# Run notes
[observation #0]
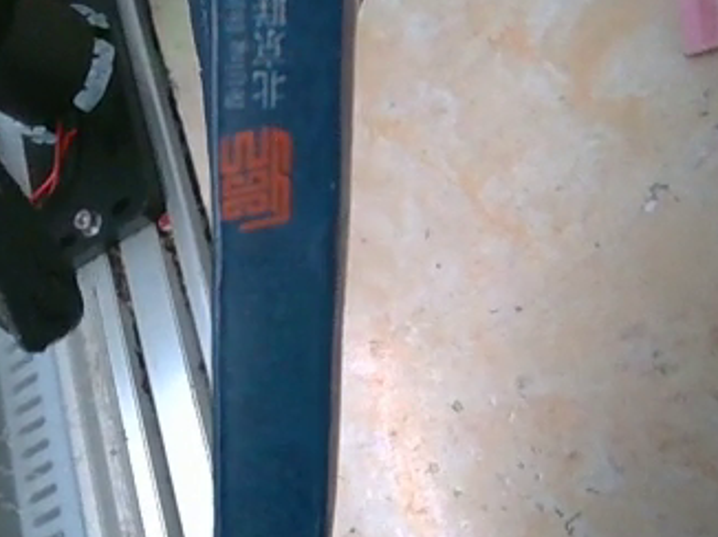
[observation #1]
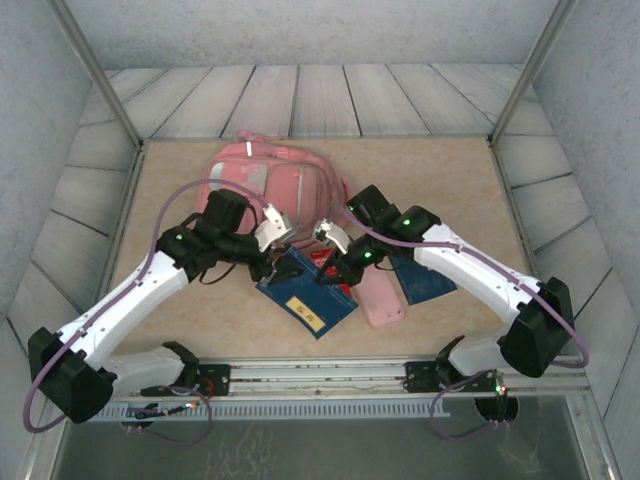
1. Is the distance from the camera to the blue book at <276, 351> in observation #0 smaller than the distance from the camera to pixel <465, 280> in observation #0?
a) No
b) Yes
b
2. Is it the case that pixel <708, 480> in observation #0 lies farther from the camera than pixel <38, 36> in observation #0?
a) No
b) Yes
a
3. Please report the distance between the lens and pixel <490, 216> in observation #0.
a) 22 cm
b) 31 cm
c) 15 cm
b
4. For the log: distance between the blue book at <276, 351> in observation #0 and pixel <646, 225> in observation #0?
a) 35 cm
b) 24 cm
b
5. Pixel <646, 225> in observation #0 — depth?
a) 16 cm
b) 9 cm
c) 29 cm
c
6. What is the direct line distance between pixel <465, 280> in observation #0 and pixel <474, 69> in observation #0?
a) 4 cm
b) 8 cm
b
